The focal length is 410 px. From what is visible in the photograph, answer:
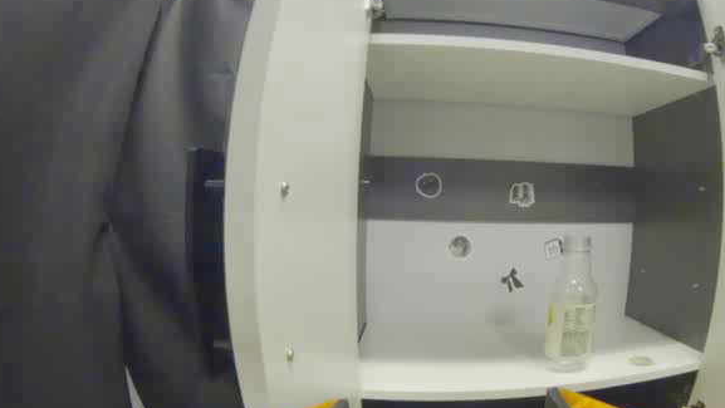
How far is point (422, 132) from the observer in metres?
0.719

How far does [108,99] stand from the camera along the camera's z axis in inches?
33.71

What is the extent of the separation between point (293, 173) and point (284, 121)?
1.50 inches

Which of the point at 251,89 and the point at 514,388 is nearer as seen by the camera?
the point at 251,89

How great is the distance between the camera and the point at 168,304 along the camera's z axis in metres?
0.901

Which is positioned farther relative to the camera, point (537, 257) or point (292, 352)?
point (537, 257)

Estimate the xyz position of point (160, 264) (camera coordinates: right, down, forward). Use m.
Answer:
(-0.513, 0.166, 0.908)

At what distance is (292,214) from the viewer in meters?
0.239

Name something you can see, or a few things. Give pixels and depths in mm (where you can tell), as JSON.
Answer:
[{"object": "small flat disc", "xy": [642, 359], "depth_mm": 433}, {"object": "clear bottle", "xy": [572, 309]}]

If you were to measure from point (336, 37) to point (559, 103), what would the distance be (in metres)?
0.506

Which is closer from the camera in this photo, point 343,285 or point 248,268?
point 248,268

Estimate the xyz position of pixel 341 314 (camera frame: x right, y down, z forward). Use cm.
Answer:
(-2.3, 11.6, 36.2)

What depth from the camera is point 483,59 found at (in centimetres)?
48.3

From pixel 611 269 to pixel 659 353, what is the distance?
0.252 metres

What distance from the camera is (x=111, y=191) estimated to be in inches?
34.80

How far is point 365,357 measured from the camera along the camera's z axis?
0.555 metres

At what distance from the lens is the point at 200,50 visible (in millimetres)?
1012
